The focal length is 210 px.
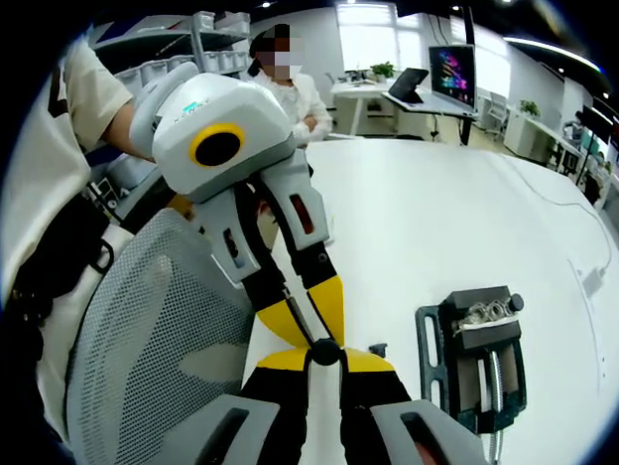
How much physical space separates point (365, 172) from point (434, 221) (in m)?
0.18

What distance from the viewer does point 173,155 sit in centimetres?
7.6

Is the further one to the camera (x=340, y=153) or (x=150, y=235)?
(x=340, y=153)

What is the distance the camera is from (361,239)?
0.29 metres

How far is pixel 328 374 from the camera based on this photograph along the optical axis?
17.1 cm

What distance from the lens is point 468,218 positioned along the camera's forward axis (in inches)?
11.11

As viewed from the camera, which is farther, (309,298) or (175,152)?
(309,298)

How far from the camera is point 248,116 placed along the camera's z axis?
8.1cm

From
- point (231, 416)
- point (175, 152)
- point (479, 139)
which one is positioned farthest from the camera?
point (479, 139)

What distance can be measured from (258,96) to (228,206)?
72 mm

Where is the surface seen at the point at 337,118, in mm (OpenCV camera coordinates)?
(407, -1746, 2872)

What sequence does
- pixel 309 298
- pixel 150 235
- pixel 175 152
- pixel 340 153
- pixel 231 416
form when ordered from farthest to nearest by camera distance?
pixel 340 153 → pixel 150 235 → pixel 309 298 → pixel 175 152 → pixel 231 416

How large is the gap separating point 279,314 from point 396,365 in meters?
0.14

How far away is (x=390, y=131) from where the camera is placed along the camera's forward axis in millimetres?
2714

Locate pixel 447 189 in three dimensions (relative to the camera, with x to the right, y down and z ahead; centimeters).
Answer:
(26.8, -9.0, 34.2)

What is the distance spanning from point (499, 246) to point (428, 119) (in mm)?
2876

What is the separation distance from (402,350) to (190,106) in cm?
24.8

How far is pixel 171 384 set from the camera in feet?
0.47

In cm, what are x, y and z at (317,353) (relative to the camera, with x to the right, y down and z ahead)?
(0.4, 7.3, 11.4)

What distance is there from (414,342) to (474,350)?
0.07 m

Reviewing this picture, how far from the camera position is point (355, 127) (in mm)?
1820

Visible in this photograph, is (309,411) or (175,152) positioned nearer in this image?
(175,152)

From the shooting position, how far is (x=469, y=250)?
238mm
